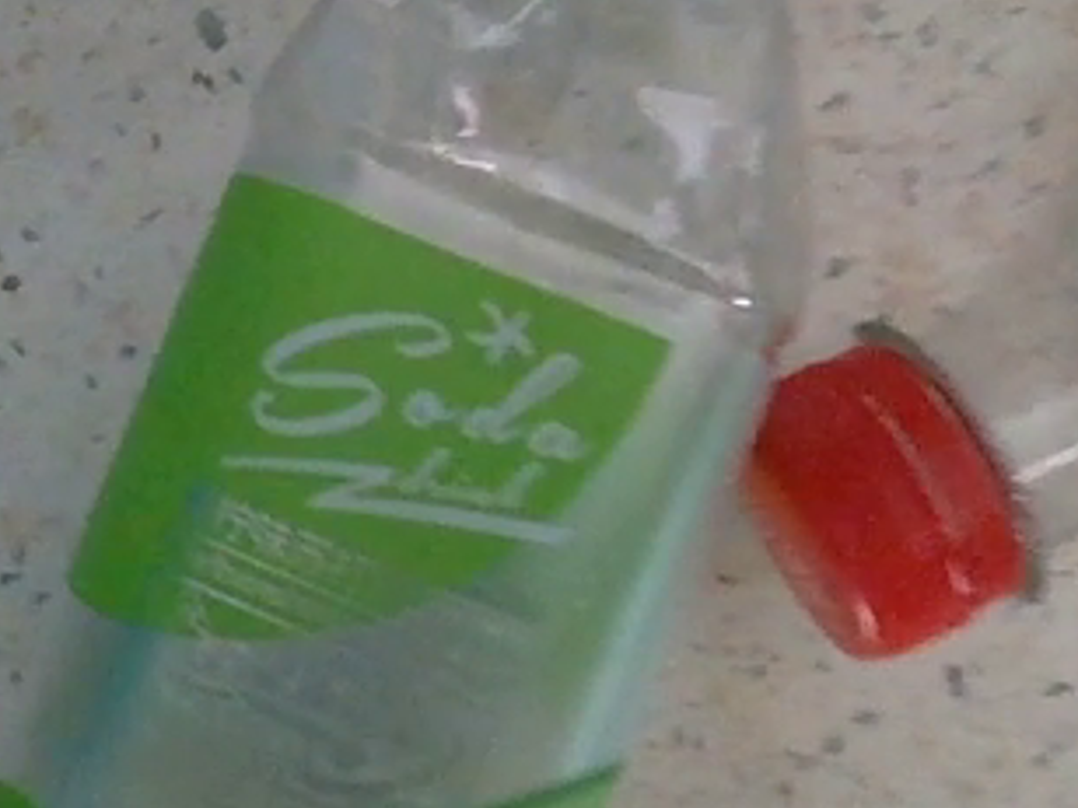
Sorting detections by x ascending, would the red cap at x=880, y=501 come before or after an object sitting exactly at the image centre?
after
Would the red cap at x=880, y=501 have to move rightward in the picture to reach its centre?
no
